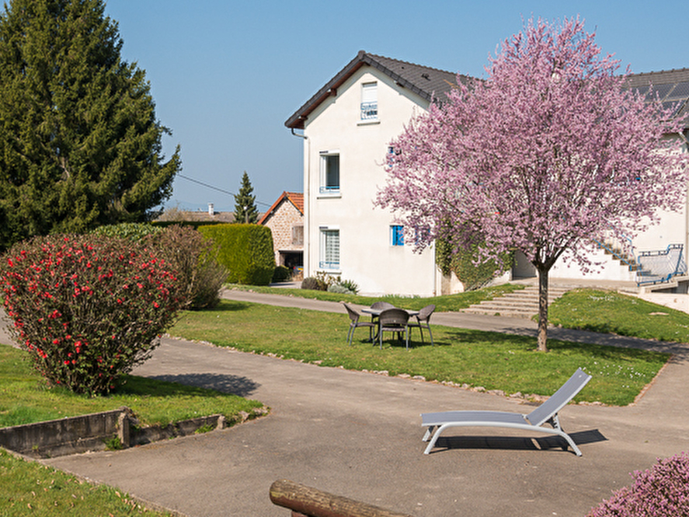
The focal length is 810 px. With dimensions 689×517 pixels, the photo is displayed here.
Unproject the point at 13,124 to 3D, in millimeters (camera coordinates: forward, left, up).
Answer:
(37437, 15911, 6469)

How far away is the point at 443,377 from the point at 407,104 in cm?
2124

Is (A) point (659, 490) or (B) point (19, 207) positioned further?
(B) point (19, 207)

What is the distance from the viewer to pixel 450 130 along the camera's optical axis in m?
17.4

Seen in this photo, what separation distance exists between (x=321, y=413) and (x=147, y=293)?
2.92 meters

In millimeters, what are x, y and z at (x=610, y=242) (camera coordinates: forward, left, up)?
(33055, -10482, 663)

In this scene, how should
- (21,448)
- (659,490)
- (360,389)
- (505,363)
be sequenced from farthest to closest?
(505,363), (360,389), (21,448), (659,490)

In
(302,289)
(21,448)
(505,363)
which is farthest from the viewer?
(302,289)

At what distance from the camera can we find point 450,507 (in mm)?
7273

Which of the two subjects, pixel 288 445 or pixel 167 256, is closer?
pixel 288 445

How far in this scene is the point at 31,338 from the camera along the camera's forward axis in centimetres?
1015

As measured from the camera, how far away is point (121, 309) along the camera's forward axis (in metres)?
10.1

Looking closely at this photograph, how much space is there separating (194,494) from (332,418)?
12.2 ft

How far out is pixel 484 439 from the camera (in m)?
9.96

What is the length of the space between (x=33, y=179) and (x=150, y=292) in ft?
97.0

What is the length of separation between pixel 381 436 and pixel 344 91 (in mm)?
27239

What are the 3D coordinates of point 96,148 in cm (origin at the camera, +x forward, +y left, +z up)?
(3696, 1165, 516)

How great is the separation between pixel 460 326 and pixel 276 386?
1018 centimetres

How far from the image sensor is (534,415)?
31.5ft

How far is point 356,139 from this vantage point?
1383 inches

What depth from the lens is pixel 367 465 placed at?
338 inches

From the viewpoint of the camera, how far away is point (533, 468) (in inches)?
344

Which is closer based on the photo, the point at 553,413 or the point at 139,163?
the point at 553,413
